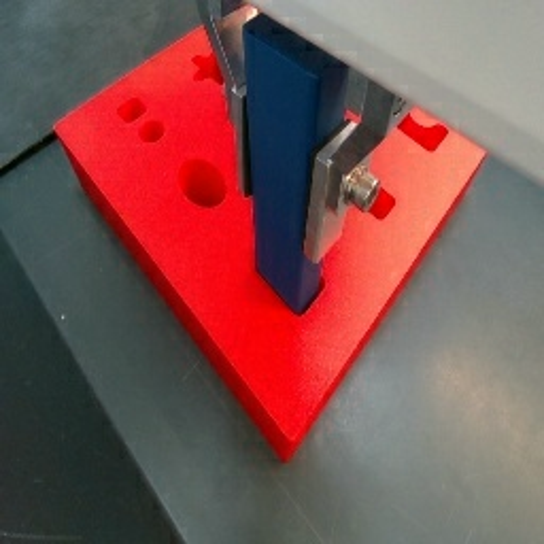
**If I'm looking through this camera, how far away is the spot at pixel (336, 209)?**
~12.3 cm

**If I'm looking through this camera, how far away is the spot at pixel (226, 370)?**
~18.5 cm

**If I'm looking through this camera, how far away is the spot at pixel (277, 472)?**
~18.9 cm

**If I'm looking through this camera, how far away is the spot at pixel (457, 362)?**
~21.7 cm

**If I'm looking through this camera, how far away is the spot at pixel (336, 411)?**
~20.4 cm

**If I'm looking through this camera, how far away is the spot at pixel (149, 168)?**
~21.8 cm

